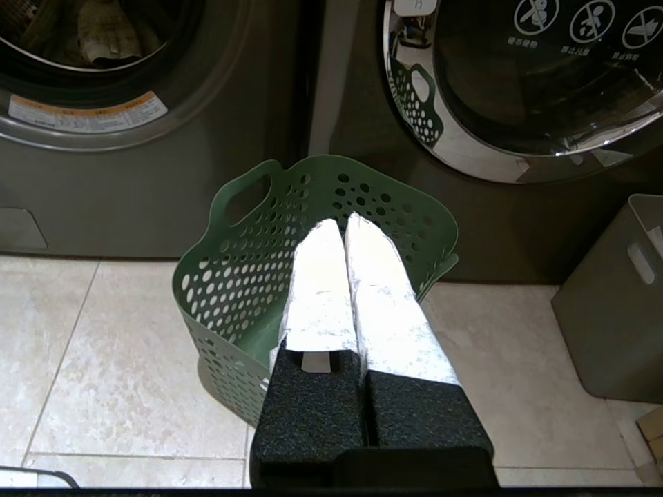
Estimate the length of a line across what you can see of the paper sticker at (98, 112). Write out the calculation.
True span ≈ 24.4 cm
Endpoints: (10, 115), (167, 111)
Span in pixels = √((167 − 10)² + (115 − 111)²) = 157 px
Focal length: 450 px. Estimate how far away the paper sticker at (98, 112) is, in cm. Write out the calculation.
Depth = focal length × true span / span in pixels = 450 × 24.4 / 157 = 69.9 cm
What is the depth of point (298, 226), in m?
0.802
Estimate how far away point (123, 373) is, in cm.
77.3
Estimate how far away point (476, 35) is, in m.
0.576
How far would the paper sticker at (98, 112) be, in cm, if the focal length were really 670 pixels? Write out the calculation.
Depth = focal length × true span / span in pixels = 670 × 24.4 / 157 = 104.1 cm
